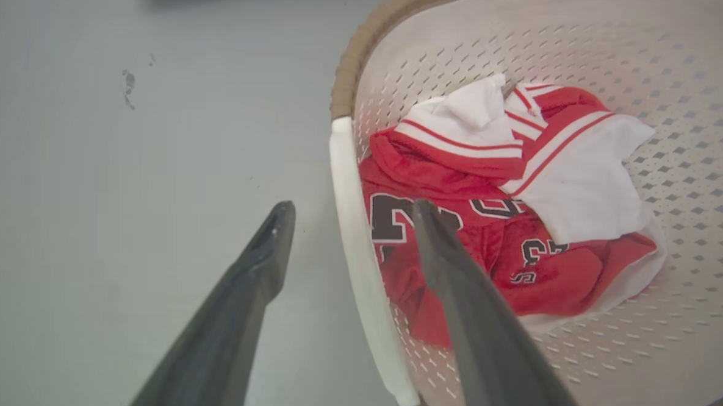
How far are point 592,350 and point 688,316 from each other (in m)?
0.085

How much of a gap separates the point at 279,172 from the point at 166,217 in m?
0.111

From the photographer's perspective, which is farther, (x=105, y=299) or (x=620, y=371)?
(x=105, y=299)

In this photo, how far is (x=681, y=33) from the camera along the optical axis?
20.5cm

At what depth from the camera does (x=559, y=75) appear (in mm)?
265

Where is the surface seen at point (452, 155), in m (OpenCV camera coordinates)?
(0.079, -0.042, 0.261)

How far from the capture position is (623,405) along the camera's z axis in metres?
0.168

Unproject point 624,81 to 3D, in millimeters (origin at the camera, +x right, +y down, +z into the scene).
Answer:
(237, -110, 258)

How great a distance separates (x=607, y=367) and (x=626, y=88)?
23.7 centimetres

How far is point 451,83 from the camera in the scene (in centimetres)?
25.5

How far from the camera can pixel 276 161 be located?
306 mm

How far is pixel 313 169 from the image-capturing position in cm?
31.2

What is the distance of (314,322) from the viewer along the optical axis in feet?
0.847

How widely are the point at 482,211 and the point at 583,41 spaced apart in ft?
0.528

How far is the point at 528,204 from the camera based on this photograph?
10.25 inches

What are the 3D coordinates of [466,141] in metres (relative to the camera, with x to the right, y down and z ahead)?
(0.092, -0.055, 0.261)

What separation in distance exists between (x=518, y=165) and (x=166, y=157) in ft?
1.032

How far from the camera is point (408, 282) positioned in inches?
10.39

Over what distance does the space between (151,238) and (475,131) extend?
12.08 inches

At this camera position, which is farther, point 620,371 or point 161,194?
point 161,194
